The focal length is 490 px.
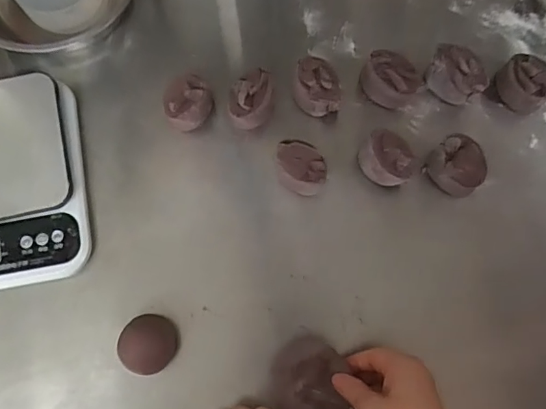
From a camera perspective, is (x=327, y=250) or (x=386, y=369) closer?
(x=386, y=369)

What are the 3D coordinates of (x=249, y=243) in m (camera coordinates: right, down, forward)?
(-0.023, 0.038, 0.486)

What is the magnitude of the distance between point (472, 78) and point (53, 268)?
0.432 m

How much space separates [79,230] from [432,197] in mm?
346

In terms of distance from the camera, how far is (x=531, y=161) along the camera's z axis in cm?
48.9

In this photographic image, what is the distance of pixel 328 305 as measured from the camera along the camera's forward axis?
1.560 feet

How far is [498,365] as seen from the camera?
18.49 inches

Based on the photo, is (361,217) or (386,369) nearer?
(386,369)

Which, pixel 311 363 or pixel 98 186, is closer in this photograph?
pixel 311 363

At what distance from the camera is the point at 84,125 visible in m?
0.507

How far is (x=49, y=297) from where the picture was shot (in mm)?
469

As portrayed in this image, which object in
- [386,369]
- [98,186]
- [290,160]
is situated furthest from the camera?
[98,186]

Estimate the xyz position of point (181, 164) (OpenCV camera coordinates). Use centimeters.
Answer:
(-9.2, -4.0, 49.9)

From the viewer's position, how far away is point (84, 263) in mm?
467

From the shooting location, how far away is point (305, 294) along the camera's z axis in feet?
1.557

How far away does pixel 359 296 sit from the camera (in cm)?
48.0

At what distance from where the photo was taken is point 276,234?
0.486m

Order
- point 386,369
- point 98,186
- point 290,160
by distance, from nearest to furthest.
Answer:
1. point 386,369
2. point 290,160
3. point 98,186

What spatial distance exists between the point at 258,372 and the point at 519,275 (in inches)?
10.49

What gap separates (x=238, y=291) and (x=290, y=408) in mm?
115

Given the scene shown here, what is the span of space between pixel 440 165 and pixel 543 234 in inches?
4.89

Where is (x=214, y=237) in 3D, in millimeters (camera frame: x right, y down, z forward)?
(-57, 32, 487)

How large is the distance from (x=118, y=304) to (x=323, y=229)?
0.687ft
